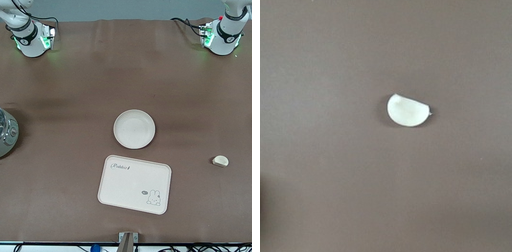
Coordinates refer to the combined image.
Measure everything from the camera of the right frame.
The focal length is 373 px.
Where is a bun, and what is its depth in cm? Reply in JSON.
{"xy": [407, 111], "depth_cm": 55.8}
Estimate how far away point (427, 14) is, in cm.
57.5
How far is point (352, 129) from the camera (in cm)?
60.0
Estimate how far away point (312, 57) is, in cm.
58.7
